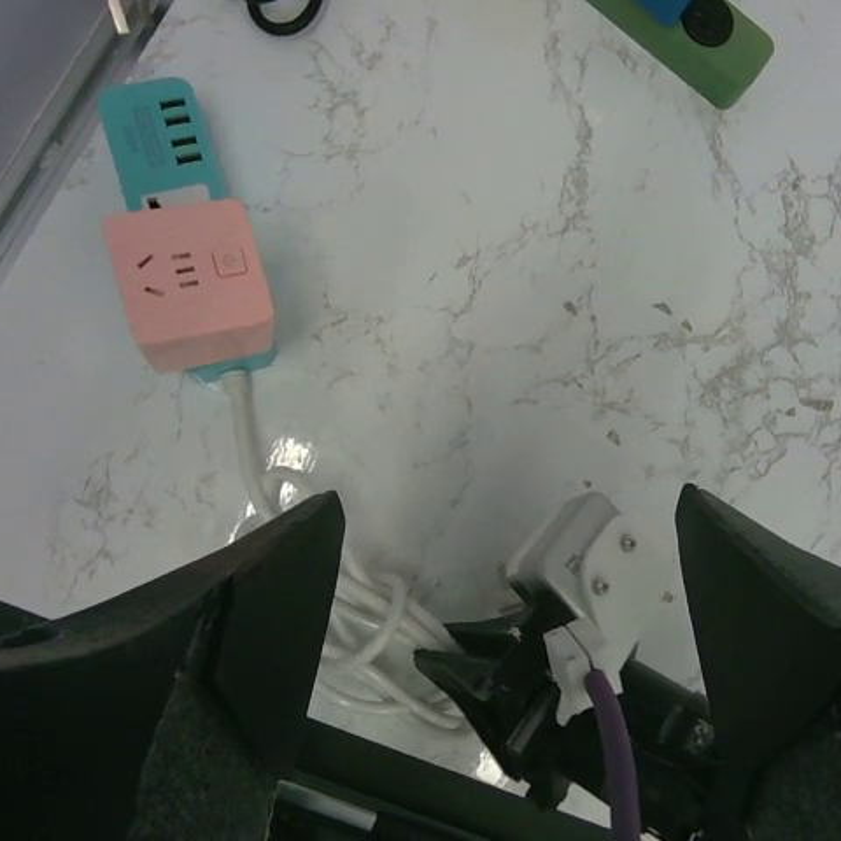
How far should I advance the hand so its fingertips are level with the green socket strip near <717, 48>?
About 38.8 cm.
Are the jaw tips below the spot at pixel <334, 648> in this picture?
No.
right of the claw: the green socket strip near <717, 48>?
Yes.
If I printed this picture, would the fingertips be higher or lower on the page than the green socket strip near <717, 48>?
Lower.
